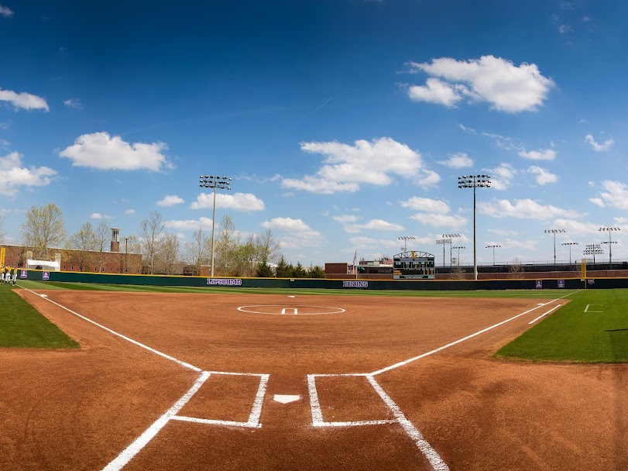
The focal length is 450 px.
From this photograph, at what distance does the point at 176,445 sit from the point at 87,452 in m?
0.93

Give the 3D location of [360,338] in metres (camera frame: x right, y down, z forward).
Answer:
(1.40, 3.17, 13.82)

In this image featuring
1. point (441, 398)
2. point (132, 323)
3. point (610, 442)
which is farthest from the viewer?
point (132, 323)

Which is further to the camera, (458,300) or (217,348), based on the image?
(458,300)

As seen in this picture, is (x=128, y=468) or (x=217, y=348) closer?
(x=128, y=468)

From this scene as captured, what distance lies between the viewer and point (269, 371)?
355 inches

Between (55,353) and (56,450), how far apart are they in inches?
240

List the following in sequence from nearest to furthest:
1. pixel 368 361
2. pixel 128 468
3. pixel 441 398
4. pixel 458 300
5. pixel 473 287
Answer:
pixel 128 468
pixel 441 398
pixel 368 361
pixel 458 300
pixel 473 287

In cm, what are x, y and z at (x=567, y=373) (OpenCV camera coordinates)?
(491, 268, 901)

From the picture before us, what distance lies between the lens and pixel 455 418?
6180 mm

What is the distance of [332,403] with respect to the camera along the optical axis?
684cm

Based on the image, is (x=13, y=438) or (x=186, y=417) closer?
(x=13, y=438)

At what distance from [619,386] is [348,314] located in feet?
47.8

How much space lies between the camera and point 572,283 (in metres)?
58.7

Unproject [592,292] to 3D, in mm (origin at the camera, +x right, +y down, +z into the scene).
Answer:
(28447, 5868, 47702)

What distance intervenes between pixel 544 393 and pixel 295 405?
4.13m

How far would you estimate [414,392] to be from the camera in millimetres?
7575

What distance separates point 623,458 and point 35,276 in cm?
6566

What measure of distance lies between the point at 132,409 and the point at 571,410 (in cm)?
625

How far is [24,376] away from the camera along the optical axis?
7690mm

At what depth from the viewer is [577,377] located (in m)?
8.61

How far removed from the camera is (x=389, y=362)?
10.3 meters

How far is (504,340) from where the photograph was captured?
45.9ft
